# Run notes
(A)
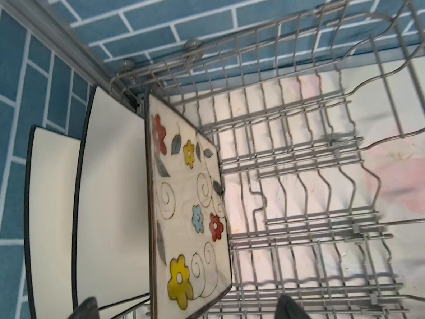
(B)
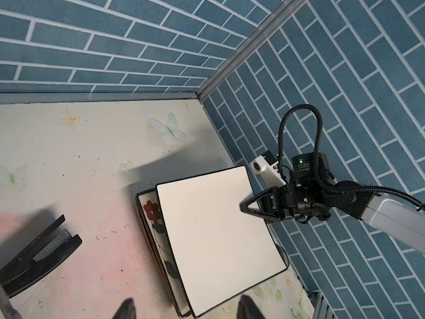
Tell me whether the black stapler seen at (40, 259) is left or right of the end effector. left
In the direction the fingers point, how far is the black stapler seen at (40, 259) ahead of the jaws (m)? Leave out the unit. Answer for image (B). 0.156
